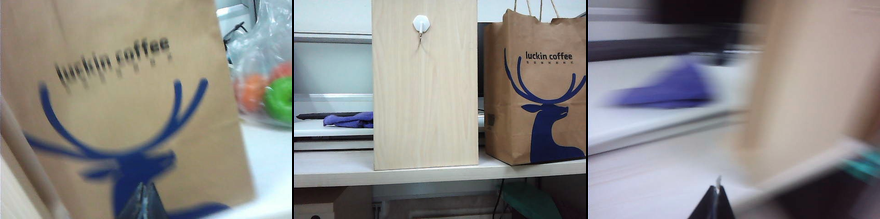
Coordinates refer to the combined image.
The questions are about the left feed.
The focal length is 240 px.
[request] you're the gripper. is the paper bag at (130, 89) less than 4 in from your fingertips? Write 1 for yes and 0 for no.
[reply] 0
